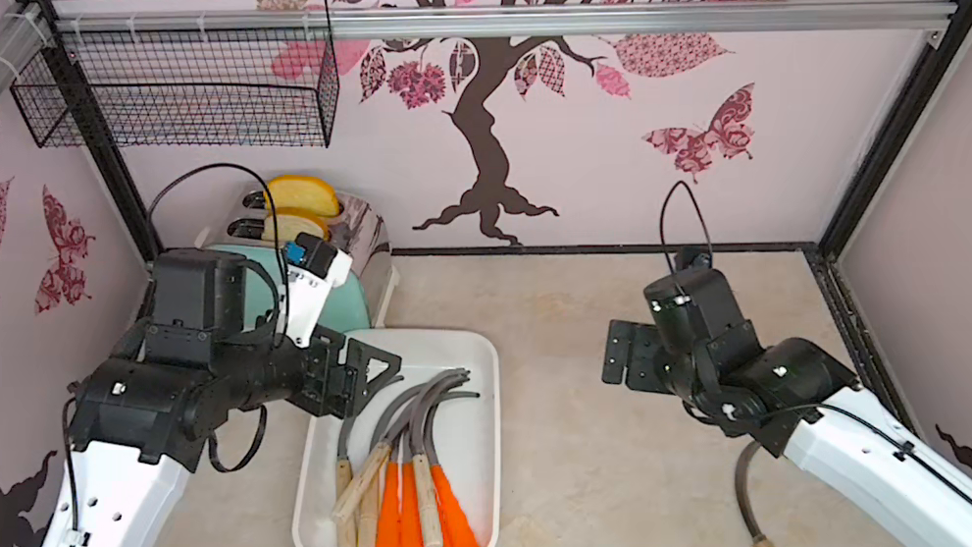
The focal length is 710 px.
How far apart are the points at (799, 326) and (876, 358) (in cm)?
14.0
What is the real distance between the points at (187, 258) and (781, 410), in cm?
44.2
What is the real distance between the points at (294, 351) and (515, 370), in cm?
54.4
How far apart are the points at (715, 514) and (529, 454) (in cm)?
25.5
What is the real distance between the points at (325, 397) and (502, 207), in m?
0.708
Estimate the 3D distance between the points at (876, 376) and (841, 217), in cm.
27.7
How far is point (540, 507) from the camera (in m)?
0.947
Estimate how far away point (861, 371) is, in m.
1.099
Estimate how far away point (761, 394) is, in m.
0.527
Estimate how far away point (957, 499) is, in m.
0.458
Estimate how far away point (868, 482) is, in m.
0.486
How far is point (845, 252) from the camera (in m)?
1.256
